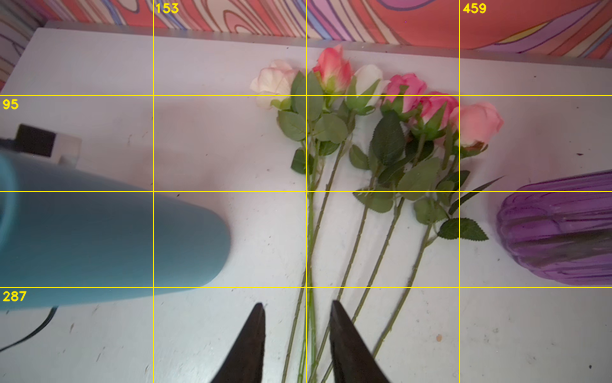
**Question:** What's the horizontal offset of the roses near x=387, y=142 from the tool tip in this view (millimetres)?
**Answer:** Right 129 millimeters.

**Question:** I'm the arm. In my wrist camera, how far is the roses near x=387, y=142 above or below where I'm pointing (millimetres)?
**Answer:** Up 14 millimeters.

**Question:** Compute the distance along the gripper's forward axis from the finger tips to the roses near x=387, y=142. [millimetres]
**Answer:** Approximately 218 millimeters.

